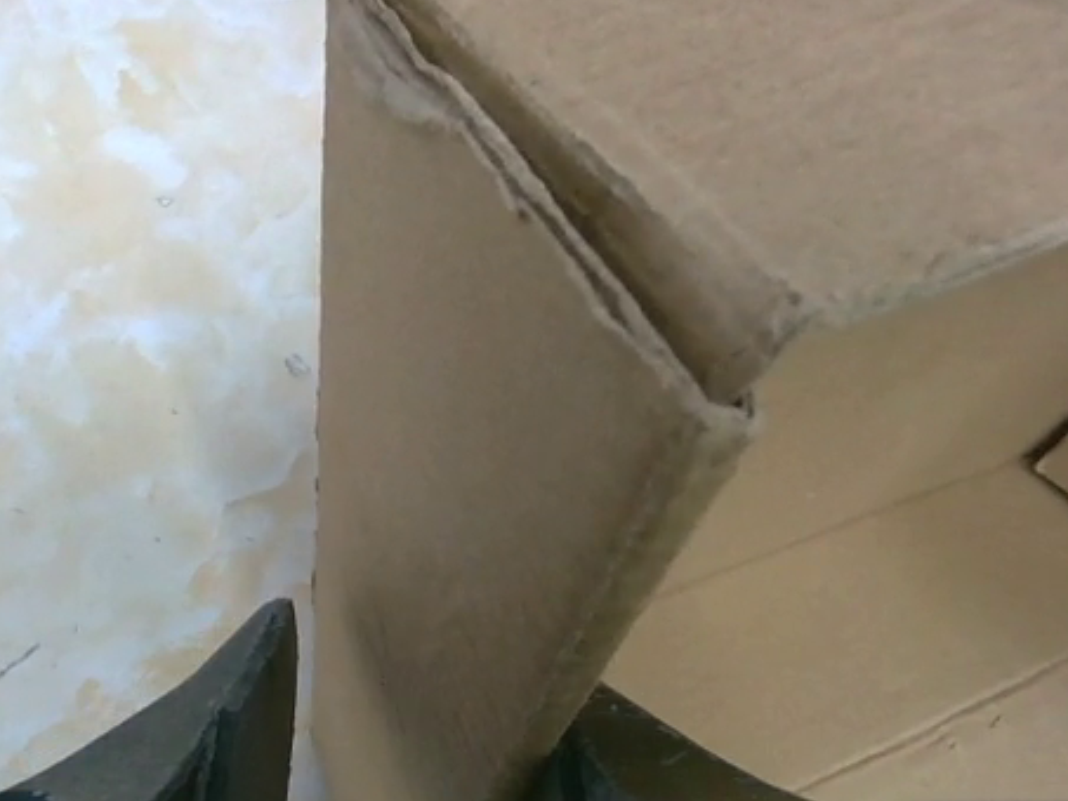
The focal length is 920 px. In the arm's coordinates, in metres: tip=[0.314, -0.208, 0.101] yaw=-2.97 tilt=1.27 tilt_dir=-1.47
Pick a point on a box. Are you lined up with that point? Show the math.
Box: at (734, 250)
Going straight down, the gripper lands at: (404, 628)
Offset right in the image ~ -0.001 m
Offset up in the image ~ -0.003 m
Image right, in the arm's axes = (cos(yaw), sin(yaw)) = (cos(-2.97), sin(-2.97)) = (-0.985, -0.171)
Image up, in the arm's axes = (-sin(yaw), cos(yaw)) = (0.171, -0.985)
Move = offset right * image right + offset up * image up = -0.001 * (-0.985, -0.171) + (-0.003) * (0.171, -0.985) = (0.000, 0.003) m
Goal = tip + move = (0.314, -0.208) + (0.000, 0.003) = (0.314, -0.205) m
Length of the move = sqrt(0.000**2 + 0.003**2) = 0.003 m
Lined up (within 0.02 m)? 0.003 < 0.02, so yes
